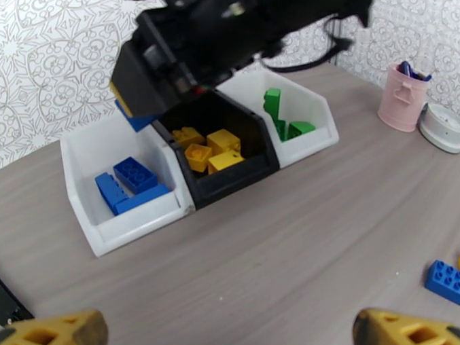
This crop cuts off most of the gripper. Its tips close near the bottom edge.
the black bin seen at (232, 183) approach depth from fingertips - 237 mm
